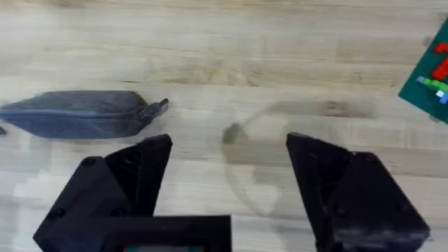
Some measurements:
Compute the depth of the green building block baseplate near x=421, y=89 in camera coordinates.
416 millimetres from the camera.

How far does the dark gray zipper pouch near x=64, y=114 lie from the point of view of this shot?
It's 375 millimetres away.

